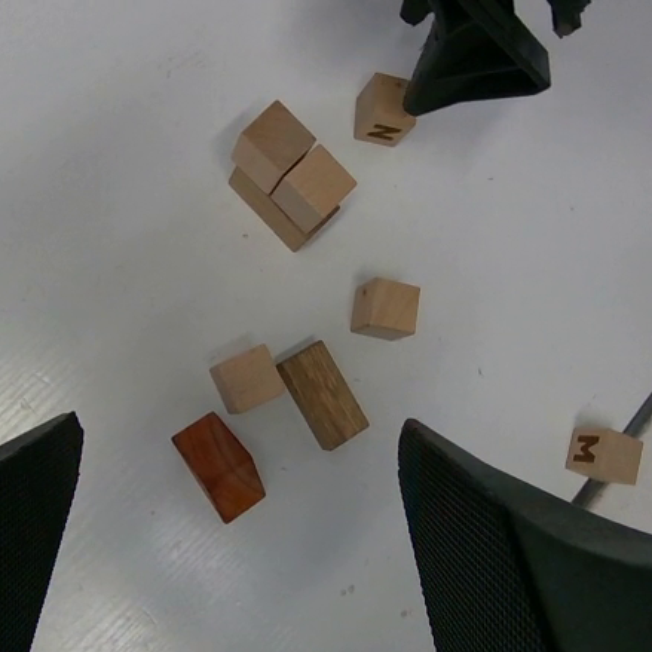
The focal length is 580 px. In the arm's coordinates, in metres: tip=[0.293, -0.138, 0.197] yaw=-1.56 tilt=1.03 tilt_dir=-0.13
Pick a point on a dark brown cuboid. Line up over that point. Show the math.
Dark brown cuboid: at (323, 394)
Going straight down, the gripper lands at: (176, 435)
Error right in the picture ≈ 0.084 m
Error up in the picture ≈ 0.024 m
Picture right, in the arm's axes = (cos(yaw), sin(yaw)) = (cos(-1.56), sin(-1.56)) = (0.011, -1.000)
Picture up, in the arm's axes = (-sin(yaw), cos(yaw)) = (1.000, 0.011)
Move = error right × picture right + error up × picture up = 0.084 × (0.011, -1.000) + 0.024 × (1.000, 0.011) = (0.025, -0.084) m
New position = tip + move = (0.293, -0.138) + (0.025, -0.084) = (0.318, -0.222) m
Length of the move = √(0.025² + (-0.084)²) = 0.088 m
Lined up to begin with (within 0.02 m)? 0.088 ≥ 0.02, so no
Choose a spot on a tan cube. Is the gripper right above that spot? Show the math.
Tan cube: at (248, 377)
Going straight down, the gripper lands at: (176, 435)
Error right in the picture ≈ 0.035 m
Error up in the picture ≈ 0.031 m
Picture right, in the arm's axes = (cos(yaw), sin(yaw)) = (cos(-1.56), sin(-1.56)) = (0.011, -1.000)
Picture up, in the arm's axes = (-sin(yaw), cos(yaw)) = (1.000, 0.011)
Move = error right × picture right + error up × picture up = 0.035 × (0.011, -1.000) + 0.031 × (1.000, 0.011) = (0.031, -0.035) m
New position = tip + move = (0.293, -0.138) + (0.031, -0.035) = (0.324, -0.173) m
Length of the move = √(0.031² + (-0.035)²) = 0.047 m
Lined up (within 0.02 m)? 0.047 ≥ 0.02, so no
